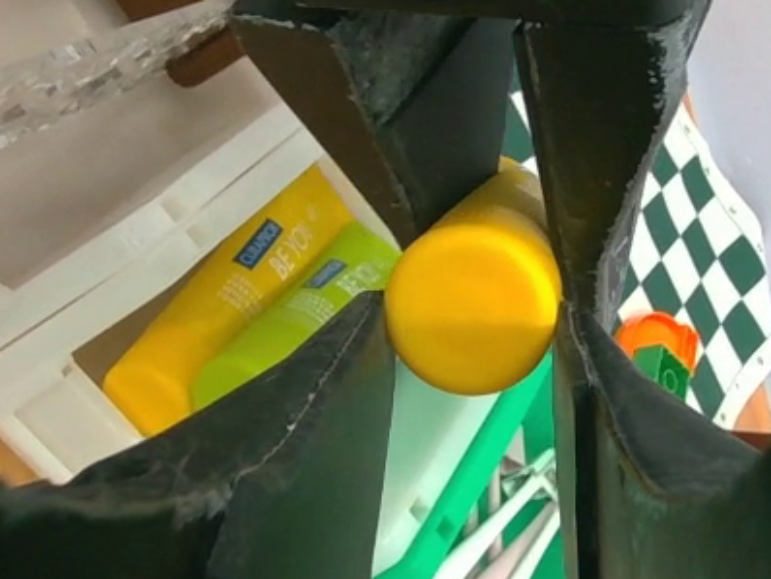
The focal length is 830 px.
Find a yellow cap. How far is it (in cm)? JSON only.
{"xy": [473, 304], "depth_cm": 13.2}
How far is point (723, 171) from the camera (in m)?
0.69
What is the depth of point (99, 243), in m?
0.22
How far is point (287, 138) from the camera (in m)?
0.27
